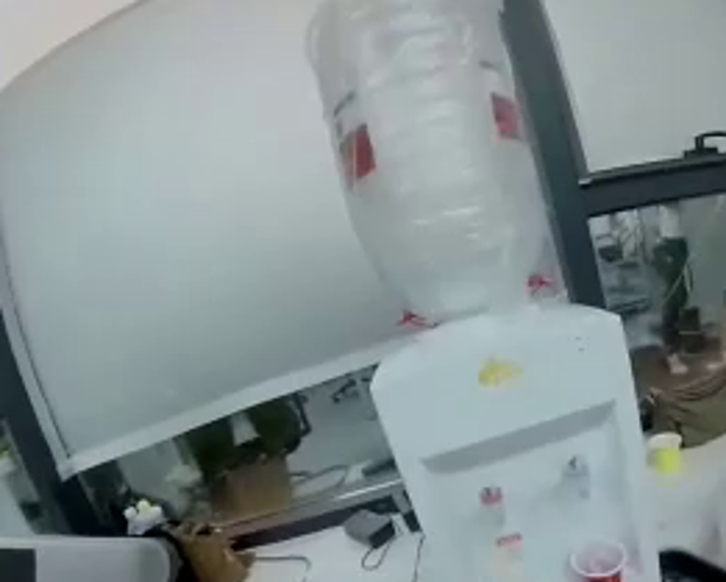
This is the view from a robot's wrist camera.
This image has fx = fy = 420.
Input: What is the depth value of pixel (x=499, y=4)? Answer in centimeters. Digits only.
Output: 52.1
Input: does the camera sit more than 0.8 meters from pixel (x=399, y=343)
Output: yes
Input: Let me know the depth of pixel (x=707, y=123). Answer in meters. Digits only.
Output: 0.966
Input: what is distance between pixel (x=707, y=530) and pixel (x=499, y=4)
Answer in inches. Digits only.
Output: 42.7
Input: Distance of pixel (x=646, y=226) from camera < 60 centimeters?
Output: no
